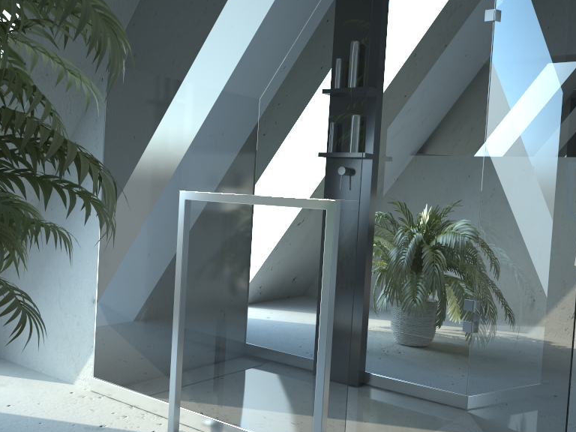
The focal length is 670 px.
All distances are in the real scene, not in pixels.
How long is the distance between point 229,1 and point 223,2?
2 cm

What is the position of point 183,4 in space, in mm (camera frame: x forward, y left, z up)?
(2452, 387, 780)

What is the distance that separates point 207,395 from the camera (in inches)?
93.2

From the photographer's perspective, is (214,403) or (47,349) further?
(47,349)

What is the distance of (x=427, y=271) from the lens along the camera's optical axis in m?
2.96

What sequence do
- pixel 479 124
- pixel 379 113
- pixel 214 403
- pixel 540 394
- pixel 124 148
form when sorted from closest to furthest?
pixel 540 394
pixel 214 403
pixel 124 148
pixel 479 124
pixel 379 113

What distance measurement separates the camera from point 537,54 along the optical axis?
225 centimetres

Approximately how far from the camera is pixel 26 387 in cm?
274

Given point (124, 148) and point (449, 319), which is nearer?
point (124, 148)

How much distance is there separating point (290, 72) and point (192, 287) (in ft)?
2.78

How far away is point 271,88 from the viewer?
2.21 meters

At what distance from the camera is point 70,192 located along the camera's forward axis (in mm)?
1198

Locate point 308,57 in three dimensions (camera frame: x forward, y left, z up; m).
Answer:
(2.12, -0.06, 0.50)

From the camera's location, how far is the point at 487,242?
8.81 ft

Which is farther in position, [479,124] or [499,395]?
[479,124]

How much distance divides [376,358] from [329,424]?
1074mm

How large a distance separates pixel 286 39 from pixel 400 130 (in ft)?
3.36

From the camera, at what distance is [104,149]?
2.71 meters

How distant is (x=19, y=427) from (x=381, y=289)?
5.37 ft

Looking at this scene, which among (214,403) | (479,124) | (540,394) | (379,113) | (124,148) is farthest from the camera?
(379,113)

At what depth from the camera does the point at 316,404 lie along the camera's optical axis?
194 centimetres

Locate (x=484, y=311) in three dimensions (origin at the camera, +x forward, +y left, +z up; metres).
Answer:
(2.67, -0.78, -0.38)

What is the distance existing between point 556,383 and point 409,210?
4.01 feet
